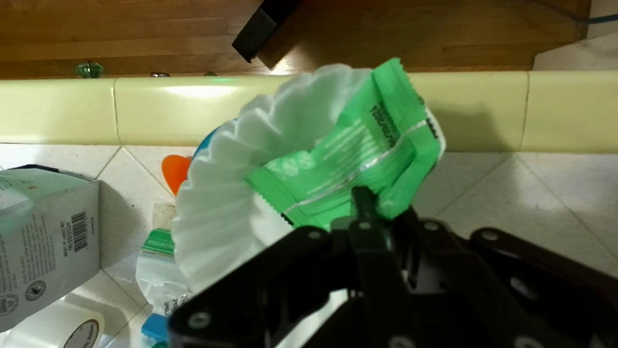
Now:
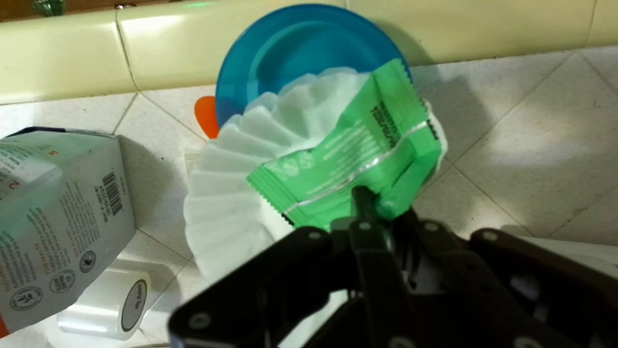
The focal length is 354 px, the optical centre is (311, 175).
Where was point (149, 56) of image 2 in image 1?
[134, 117]
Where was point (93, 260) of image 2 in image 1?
[42, 290]
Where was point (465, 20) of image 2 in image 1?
hidden
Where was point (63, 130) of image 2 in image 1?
[56, 170]
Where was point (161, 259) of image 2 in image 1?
[118, 302]
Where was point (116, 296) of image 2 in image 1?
[61, 331]
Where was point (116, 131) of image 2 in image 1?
[98, 177]
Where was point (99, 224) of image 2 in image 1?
[57, 257]
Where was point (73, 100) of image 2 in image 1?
[69, 146]
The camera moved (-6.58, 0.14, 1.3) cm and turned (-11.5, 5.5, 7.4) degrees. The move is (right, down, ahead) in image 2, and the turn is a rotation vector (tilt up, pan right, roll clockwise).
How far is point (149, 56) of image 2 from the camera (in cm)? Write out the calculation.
Match in image 1: (134, 117)
Lens distortion: small
Corrected for the turn = (134, 117) rotated by (11.5, -5.5, -7.4) degrees = (67, 64)
Disparity in x = 67 − 149 = -82 px
Pixels from centre = 67 − 311 = -244 px
Depth = (focal length × move right − pixels from centre × move ahead) / disparity = (354 × (-6.58) − (-244) × 1.3) / (-82) = (-2329.32 − (-317.2)) / (-82) = -2012.12 / (-82) = 24.5 cm
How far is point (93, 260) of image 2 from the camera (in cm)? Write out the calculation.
Match in image 1: (42, 290)
Lens distortion: small
Corrected for the turn = (42, 290) rotated by (11.5, -5.5, -7.4) degrees = (15, 257)
Disparity in x = 15 − 93 = -78 px
Pixels from centre = 15 − 311 = -296 px
Depth = (focal length × move right − pixels from centre × move ahead) / disparity = (354 × (-6.58) − (-296) × 1.3) / (-78) = (-2329.32 − (-384.8)) / (-78) = -1944.52 / (-78) = 24.9 cm
